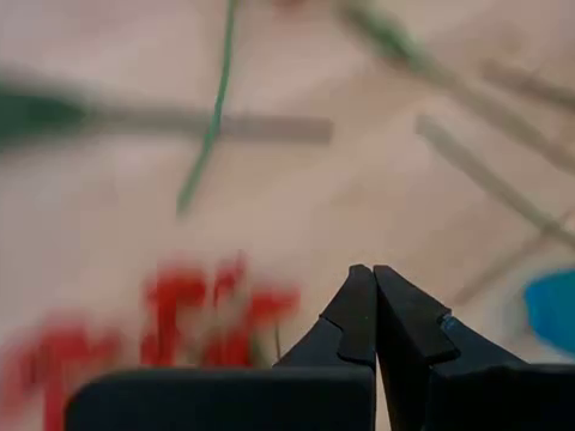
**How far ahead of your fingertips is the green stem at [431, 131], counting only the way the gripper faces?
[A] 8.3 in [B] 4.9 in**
A

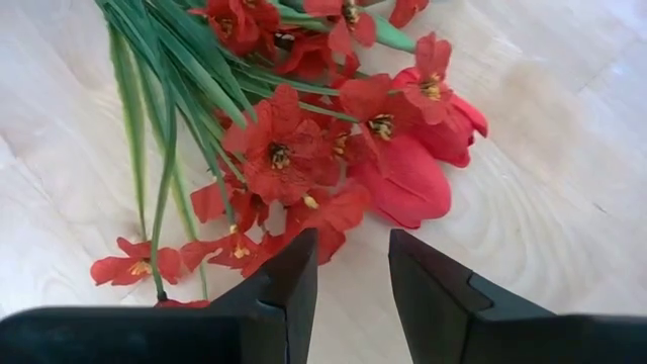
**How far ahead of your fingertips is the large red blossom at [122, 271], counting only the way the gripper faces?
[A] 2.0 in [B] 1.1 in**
B

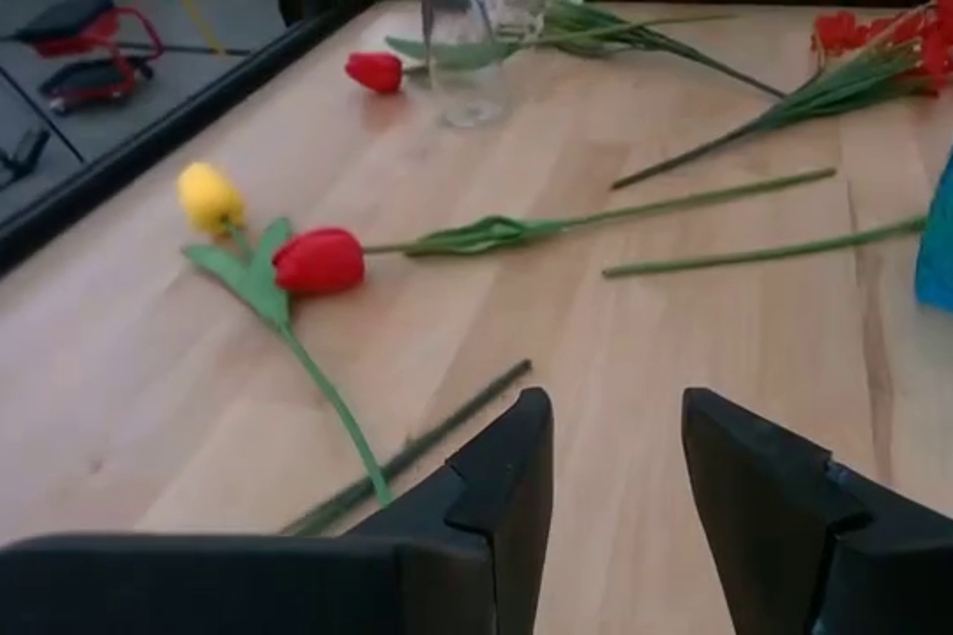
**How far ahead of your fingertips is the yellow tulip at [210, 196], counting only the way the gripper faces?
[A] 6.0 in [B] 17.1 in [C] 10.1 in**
C

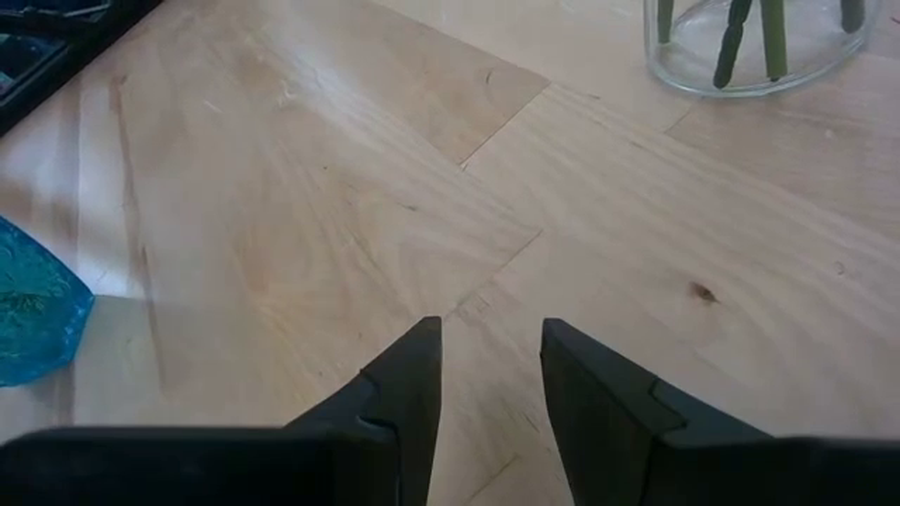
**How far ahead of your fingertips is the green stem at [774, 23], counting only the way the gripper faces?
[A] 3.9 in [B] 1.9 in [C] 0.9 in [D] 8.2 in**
B

